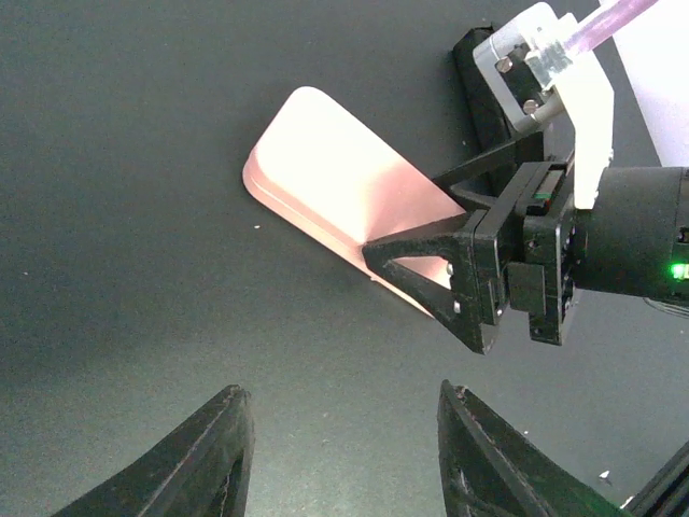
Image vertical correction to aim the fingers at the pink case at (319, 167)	Up.
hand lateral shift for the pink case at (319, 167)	1.7 cm left.
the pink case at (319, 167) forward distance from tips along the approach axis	15.2 cm.
